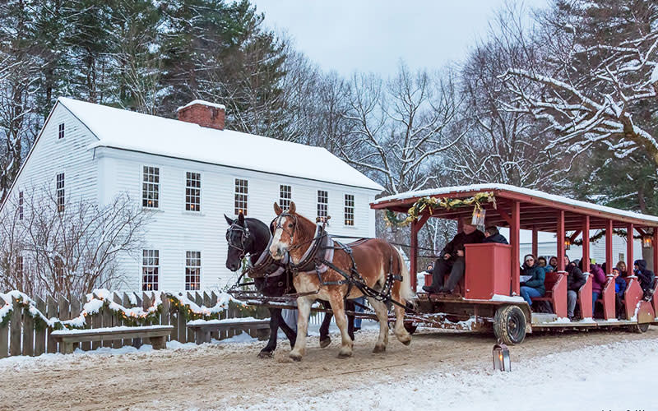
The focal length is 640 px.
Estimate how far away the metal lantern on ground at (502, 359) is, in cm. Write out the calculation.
Endpoints: (500, 343), (502, 371)
True span ≈ 36.1 cm
Span in the image = √((502 - 500)² + (371 - 343)²) = 28 px
Distance from the camera = focal length × true span / span in the image = 640 × 36.1 / 28 = 825.1 cm
